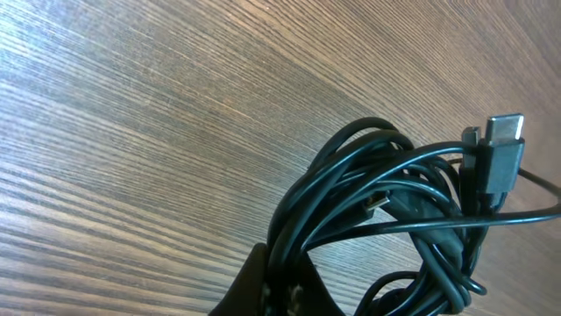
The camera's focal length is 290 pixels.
Q1. What's the distance to the point at (121, 217) from the camera position?
A1. 0.158 m.

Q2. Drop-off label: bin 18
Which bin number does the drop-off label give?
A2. Bin 18

Q3. What's the depth to the rectangular plug at (504, 149)?
A3. 0.096 m.

Q4. ok so the point at (465, 239) and the point at (160, 175), which one is further away from the camera in this shot
A4. The point at (160, 175).

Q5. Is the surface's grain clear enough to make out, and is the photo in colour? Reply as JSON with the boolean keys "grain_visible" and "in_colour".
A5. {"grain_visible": true, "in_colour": true}

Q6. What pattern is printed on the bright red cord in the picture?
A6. The cord is black, not red.

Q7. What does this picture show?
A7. A bundle of black cable with metal-tipped connectors lies on a brown wood-grain surface.

Q8. Say the depth of the point at (131, 221).
A8. 0.161 m.

